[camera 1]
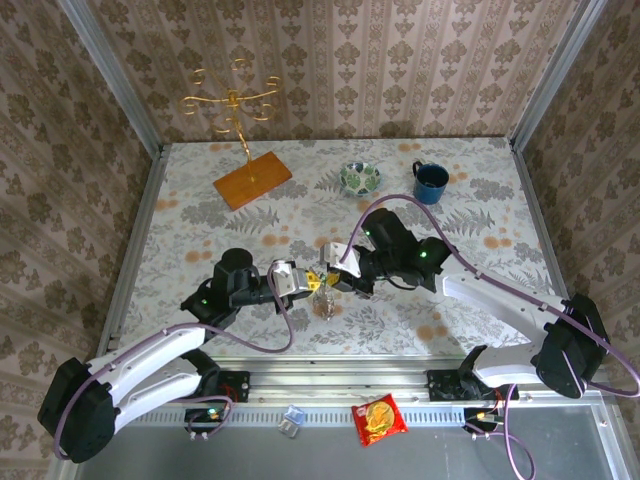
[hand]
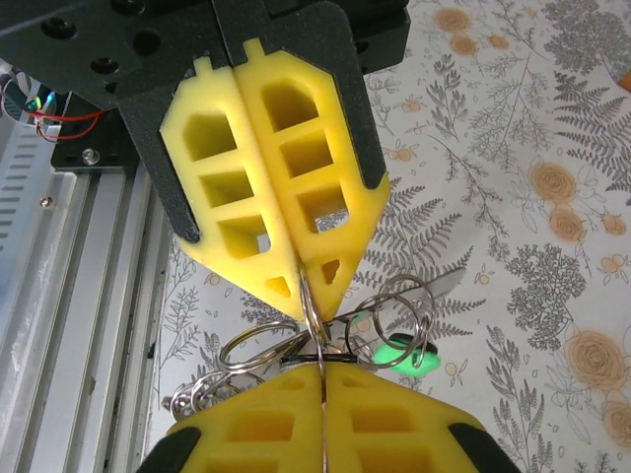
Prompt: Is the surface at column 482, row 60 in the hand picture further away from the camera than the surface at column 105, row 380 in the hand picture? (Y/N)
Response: Y.

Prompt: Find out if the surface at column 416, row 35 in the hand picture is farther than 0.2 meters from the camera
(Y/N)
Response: Y.

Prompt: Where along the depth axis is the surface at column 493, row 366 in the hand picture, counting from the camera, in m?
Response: 0.265 meters.

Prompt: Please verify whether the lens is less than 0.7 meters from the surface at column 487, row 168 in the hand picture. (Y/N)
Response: Y.

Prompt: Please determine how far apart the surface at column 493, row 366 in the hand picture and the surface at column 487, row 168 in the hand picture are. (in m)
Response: That's roughly 0.167 meters.

